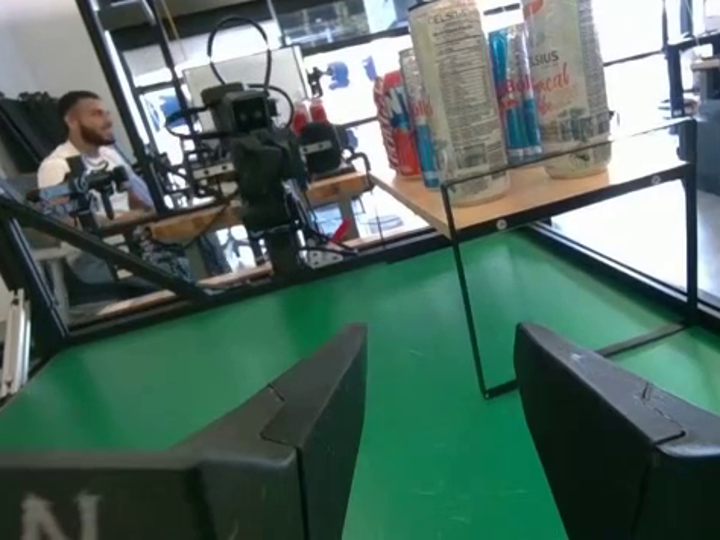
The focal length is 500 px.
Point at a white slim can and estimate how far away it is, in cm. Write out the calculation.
Pixel: (444, 18)
Opposite edges: (431, 106), (494, 93)
Apparent size = √((494 − 431)² + (106 − 93)²) = 64 px
True size ≈ 5.4 cm
Distance from the camera = focal length × true size ÷ apparent size = 500 × 5.4 ÷ 64 = 42.2 cm
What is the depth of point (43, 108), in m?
3.329
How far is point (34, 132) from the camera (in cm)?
329.4
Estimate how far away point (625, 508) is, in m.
0.064
